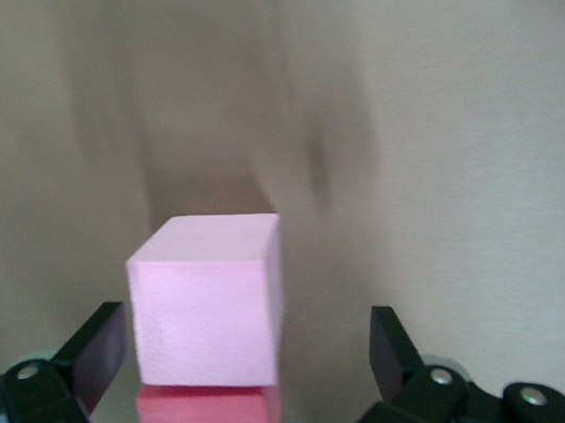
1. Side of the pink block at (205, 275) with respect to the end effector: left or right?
left
